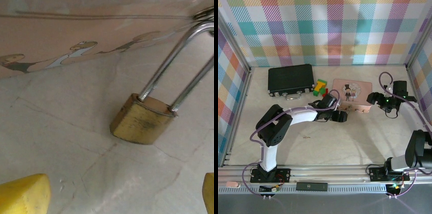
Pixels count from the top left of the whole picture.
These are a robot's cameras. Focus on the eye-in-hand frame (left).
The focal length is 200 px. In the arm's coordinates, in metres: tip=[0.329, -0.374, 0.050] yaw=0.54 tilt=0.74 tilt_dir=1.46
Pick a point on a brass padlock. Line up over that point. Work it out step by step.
Brass padlock: at (142, 121)
Going straight down, the gripper lands at: (104, 174)
Gap right in the picture ≈ 0.013 m
Gap up in the picture ≈ 0.030 m
Picture right, in the arm's axes = (cos(yaw), sin(yaw)) = (cos(0.54), sin(0.54)) = (0.858, 0.514)
Picture up, in the arm's axes = (-sin(yaw), cos(yaw)) = (-0.514, 0.858)
Move = gap right · picture right + gap up · picture up = 0.013 · (0.858, 0.514) + 0.030 · (-0.514, 0.858) = (-0.004, 0.032) m
New position = tip + move = (0.329, -0.374) + (-0.004, 0.032) = (0.325, -0.342) m
Length of the move = √((-0.004)² + 0.032²) = 0.032 m
Lined up to begin with (within 0.02 m)? 0.032 ≥ 0.02, so no
